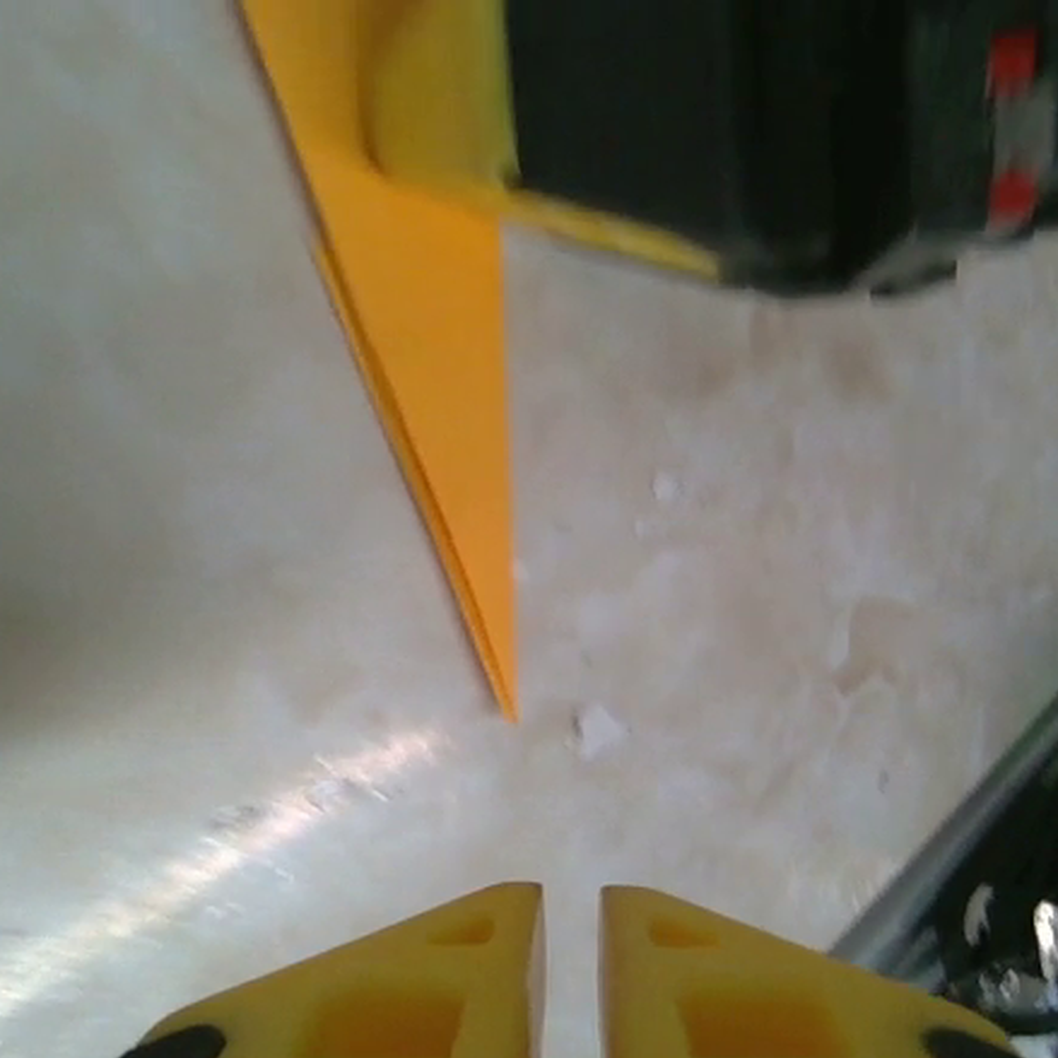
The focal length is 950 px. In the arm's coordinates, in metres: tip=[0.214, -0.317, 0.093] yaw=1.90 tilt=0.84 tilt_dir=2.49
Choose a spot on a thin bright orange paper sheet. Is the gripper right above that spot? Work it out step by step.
Thin bright orange paper sheet: at (406, 259)
Where the gripper would land: (228, 785)
Gap right in the image ≈ 0.032 m
Gap up in the image ≈ 0.091 m
Image right, in the arm's axes = (cos(yaw), sin(yaw)) = (cos(1.90), sin(1.90)) = (-0.323, 0.946)
Image up, in the arm's axes = (-sin(yaw), cos(yaw)) = (-0.946, -0.323)
Move = gap right · image right + gap up · image up = 0.032 · (-0.323, 0.946) + 0.091 · (-0.946, -0.323) = (-0.096, 0.001) m
Target = tip + move = (0.214, -0.317) + (-0.096, 0.001) = (0.118, -0.316) m
Distance to move = √((-0.096)² + 0.001²) = 0.096 m
Lined up (within 0.02 m)? 0.096 ≥ 0.02, so no
